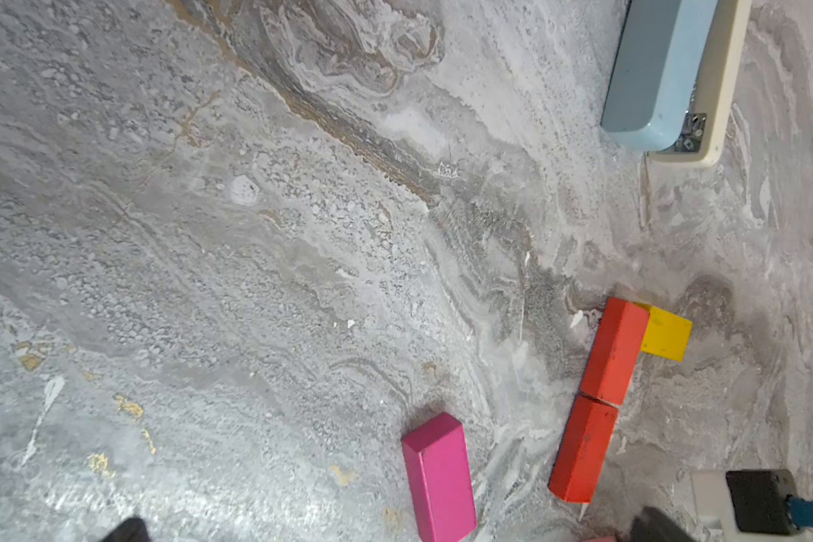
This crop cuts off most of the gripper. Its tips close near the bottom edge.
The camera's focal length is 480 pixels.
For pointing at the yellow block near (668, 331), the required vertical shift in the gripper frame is down.
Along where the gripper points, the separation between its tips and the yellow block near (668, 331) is 8.1 in.
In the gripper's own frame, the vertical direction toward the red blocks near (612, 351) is down.
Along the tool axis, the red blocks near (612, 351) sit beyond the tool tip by 6.9 in.
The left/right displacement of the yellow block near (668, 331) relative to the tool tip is 7.3 in right.
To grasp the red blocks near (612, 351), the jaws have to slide right.
